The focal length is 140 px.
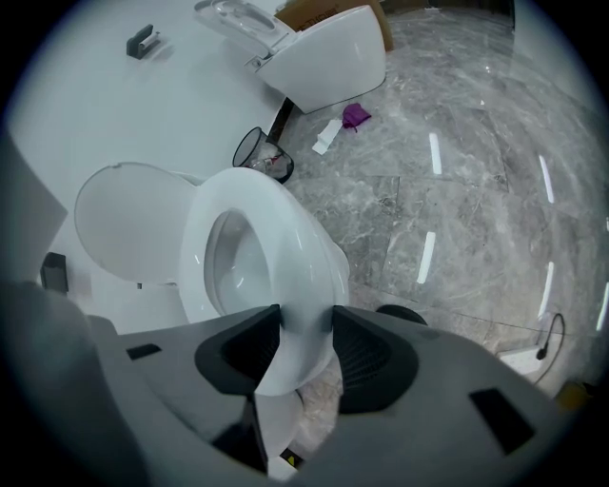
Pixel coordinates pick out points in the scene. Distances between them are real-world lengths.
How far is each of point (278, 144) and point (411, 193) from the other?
3.125ft

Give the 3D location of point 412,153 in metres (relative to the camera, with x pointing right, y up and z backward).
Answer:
(0.387, 0.316, -0.401)

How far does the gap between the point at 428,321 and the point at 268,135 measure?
1290 millimetres

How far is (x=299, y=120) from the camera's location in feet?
2.765

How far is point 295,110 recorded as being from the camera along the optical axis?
35.62 inches

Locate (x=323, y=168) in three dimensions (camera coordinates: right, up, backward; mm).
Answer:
(83, 344, -641)

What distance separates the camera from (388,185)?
44.6cm

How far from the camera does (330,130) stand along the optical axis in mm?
648

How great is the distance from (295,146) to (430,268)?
92.9 cm

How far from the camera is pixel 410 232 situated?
15.20 inches

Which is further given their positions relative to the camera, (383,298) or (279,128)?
(279,128)

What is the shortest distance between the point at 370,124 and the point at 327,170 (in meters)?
0.305

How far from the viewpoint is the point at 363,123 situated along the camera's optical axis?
1.761 ft

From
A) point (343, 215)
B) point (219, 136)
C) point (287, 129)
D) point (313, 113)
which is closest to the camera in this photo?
point (343, 215)

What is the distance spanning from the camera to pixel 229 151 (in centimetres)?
70.7

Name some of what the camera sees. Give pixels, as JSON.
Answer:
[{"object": "wire wastebasket", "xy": [263, 153]}, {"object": "lid", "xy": [118, 224]}]

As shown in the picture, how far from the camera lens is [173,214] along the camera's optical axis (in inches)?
13.69

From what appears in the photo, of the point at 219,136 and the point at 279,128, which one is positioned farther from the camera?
the point at 279,128
